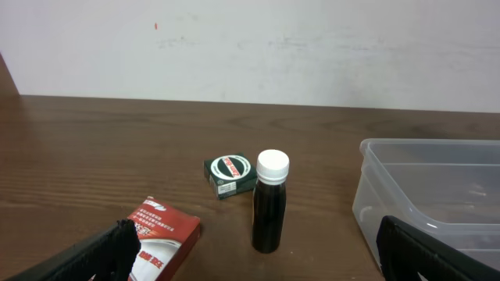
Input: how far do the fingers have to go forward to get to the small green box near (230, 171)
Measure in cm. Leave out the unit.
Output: 22.6
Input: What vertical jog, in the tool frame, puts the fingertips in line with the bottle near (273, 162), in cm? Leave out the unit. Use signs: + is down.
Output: 4.6
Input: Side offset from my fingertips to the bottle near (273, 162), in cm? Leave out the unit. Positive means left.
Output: -2.0
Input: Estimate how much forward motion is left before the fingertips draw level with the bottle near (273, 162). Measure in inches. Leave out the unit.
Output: 5.0
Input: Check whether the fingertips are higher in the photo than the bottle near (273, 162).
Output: no
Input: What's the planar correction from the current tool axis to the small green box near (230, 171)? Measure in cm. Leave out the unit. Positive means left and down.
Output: [3.0, 12.0]
